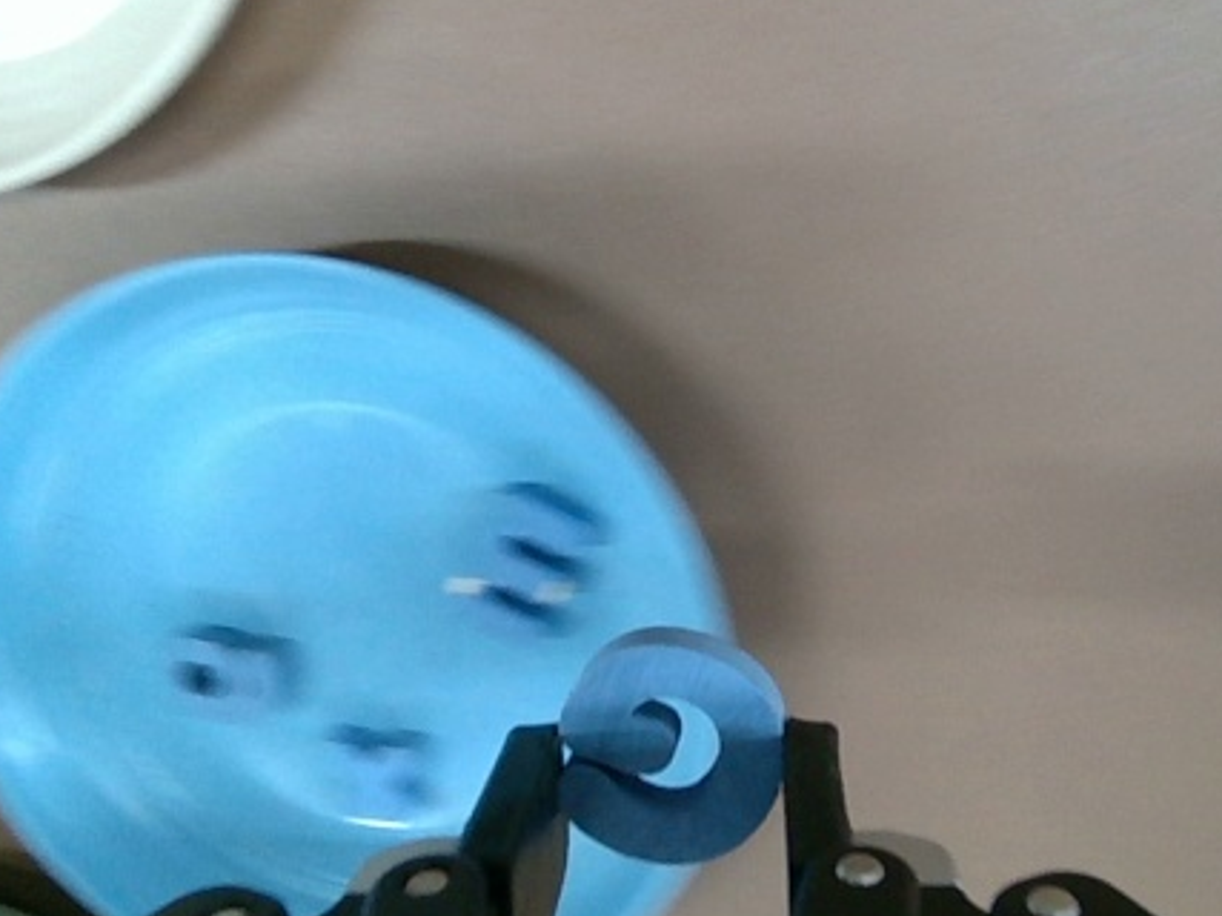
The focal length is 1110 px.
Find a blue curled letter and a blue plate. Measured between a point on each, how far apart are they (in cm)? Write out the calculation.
Blue curled letter: pixel (616, 725), depth ~ 14.3 cm
Blue plate: pixel (287, 530), depth ~ 27.7 cm
Offset in the image plane ~ 9.8 cm
Depth offset = 27.7 - 14.3 = 13.4 cm
Total distance = sqrt(offset in the image plane**2 + depth offset**2) = sqrt(9.8**2 + 13.4**2) = 16.6 cm
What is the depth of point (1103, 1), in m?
0.225
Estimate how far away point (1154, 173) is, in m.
0.231
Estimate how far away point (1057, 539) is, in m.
0.254
